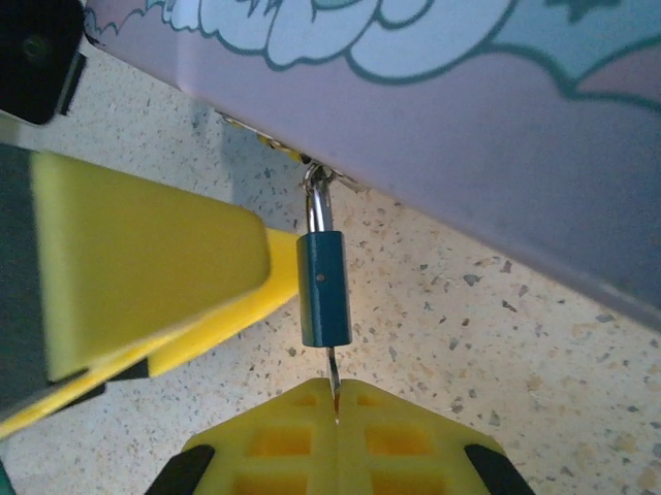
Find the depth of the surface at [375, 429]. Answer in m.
Maybe 0.07 meters.
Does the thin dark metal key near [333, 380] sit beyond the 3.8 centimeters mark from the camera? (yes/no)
Yes
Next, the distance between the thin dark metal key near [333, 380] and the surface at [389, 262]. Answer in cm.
Around 5 centimeters.
